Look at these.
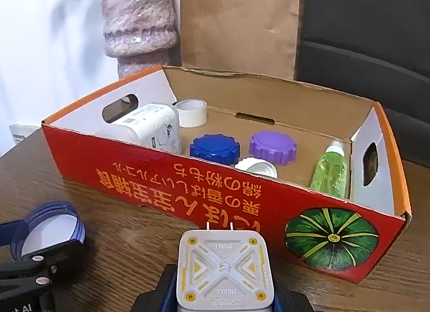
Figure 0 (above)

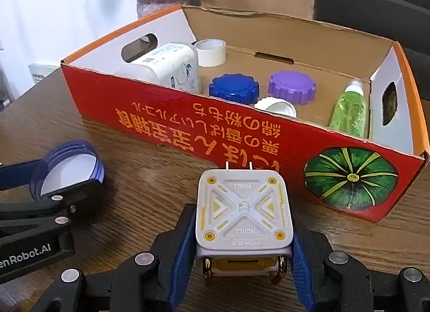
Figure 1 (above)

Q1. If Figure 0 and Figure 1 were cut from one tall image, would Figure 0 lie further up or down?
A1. up

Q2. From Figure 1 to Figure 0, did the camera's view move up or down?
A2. up

